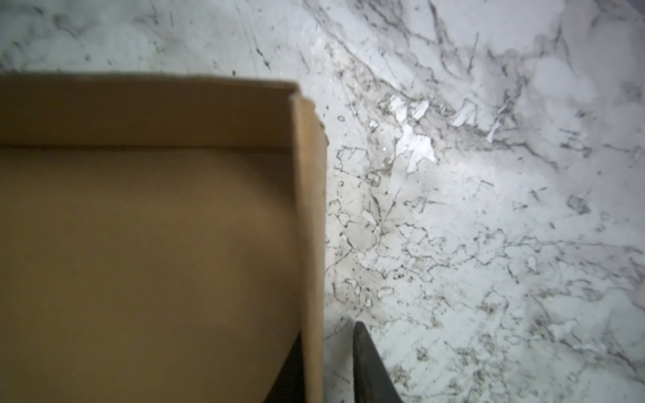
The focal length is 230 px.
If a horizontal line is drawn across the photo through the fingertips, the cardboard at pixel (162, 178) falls above it.
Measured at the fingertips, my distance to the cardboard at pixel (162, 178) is 0.089 m.
